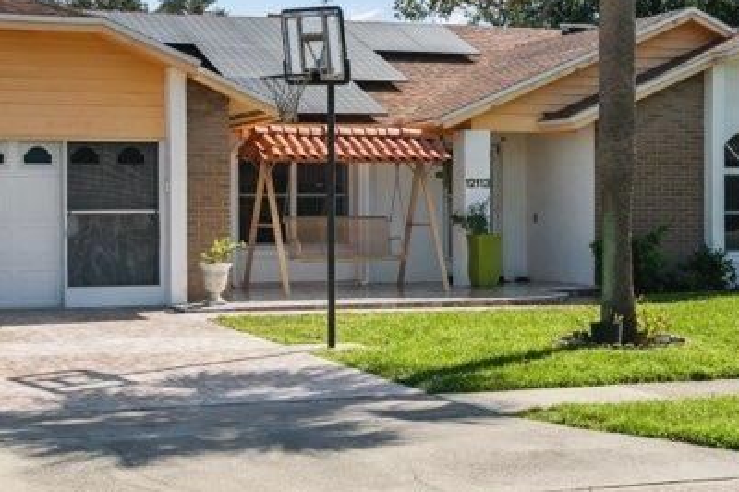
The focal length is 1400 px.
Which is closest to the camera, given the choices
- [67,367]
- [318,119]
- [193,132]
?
[67,367]

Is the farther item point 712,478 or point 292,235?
point 292,235

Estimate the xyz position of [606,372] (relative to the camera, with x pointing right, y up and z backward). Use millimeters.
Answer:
(2144, -1140, -12821)

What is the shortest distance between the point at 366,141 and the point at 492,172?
309cm

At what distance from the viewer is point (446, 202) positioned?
23612 mm

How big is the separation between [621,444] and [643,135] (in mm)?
12666

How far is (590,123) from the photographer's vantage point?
2157cm

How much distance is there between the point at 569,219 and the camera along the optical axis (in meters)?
22.5

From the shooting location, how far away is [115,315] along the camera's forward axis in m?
18.1

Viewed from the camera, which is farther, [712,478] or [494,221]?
[494,221]

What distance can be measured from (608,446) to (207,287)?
10.2 m

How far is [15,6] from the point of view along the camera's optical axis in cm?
1831

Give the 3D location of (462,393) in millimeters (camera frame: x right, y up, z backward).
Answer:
(784, -1234, -11920)

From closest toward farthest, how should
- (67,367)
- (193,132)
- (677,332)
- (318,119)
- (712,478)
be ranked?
(712,478) → (67,367) → (677,332) → (193,132) → (318,119)

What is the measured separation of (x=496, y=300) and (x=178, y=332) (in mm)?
5387

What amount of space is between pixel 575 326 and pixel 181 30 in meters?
11.5

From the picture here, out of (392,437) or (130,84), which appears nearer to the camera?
(392,437)

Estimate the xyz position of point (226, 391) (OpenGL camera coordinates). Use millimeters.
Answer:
(-1225, -1238, -12018)

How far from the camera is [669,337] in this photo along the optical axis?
15.2 m

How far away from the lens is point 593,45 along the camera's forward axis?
22663mm

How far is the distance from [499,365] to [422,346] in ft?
4.90

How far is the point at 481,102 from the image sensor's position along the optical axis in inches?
843

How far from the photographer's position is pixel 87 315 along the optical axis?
18.0 metres
